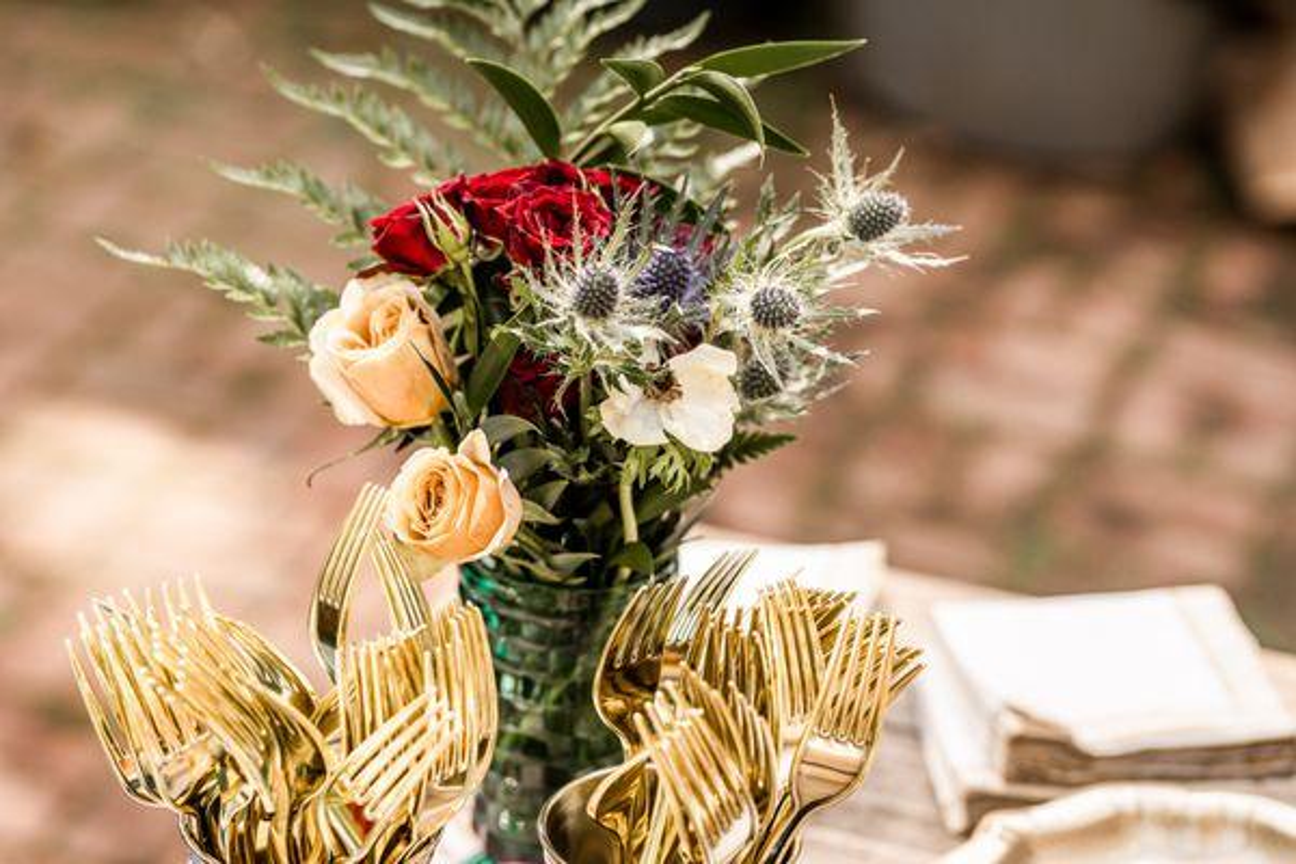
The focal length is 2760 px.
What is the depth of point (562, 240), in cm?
101.1
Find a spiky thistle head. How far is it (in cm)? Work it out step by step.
Position in the image: (588, 305)
Opposite edges: (551, 355), (631, 212)
Apparent size = √((631 - 551)² + (355 - 212)²) = 164 px
Physical size ≈ 5.9 cm
Distance = focal length · physical size / apparent size = 2760 · 5.9 / 164 = 99.3 cm
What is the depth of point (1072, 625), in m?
1.296
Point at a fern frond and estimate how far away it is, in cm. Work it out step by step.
Position in the image: (245, 286)
Opposite edges: (100, 238), (322, 314)
Apparent size = √((322 - 100)² + (314 - 238)²) = 235 px
Physical size ≈ 9.4 cm
Distance = focal length · physical size / apparent size = 2760 · 9.4 / 235 = 110.4 cm
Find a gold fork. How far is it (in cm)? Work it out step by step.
Position in the image: (469, 711)
Opposite edges: (439, 830), (471, 608)
Apparent size = √((471 - 439)² + (830 - 608)²) = 224 px
Physical size ≈ 8.2 cm
Distance = focal length · physical size / apparent size = 2760 · 8.2 / 224 = 101.0 cm
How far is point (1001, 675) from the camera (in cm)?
125.4
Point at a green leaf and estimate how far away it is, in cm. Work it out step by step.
Position in the image: (776, 57)
Opposite edges: (698, 65), (862, 44)
Apparent size = √((862 - 698)² + (65 - 44)²) = 165 px
Physical size ≈ 6.5 cm
Distance = focal length · physical size / apparent size = 2760 · 6.5 / 165 = 108.7 cm
